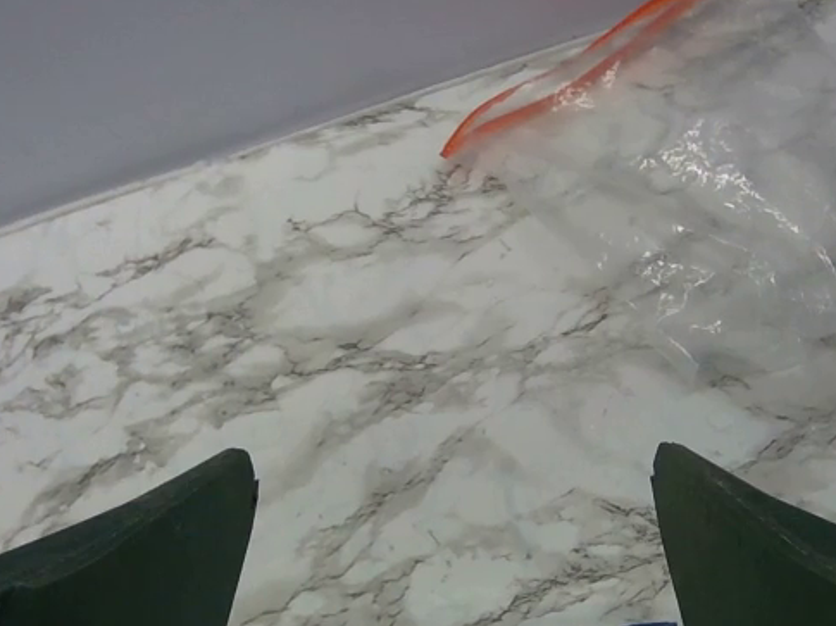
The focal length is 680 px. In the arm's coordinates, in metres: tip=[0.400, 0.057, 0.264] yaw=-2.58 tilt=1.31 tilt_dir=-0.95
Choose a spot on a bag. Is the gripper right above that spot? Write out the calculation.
Bag: pixel (733, 185)
Where the gripper would land: (563, 598)
Gap right in the image ≈ 0.129 m
Gap up in the image ≈ 0.254 m
Image right, in the arm's axes = (cos(yaw), sin(yaw)) = (cos(-2.58), sin(-2.58)) = (-0.846, -0.533)
Image up, in the arm's axes = (-sin(yaw), cos(yaw)) = (0.533, -0.846)
Move = gap right * image right + gap up * image up = 0.129 * (-0.846, -0.533) + 0.254 * (0.533, -0.846) = (0.026, -0.284) m
Target = tip + move = (0.400, 0.057) + (0.026, -0.284) = (0.426, -0.227) m
Distance to move = sqrt(0.026^2 + (-0.284)^2) = 0.285 m
Lined up (within 0.02 m)? 0.285 >= 0.02, so no
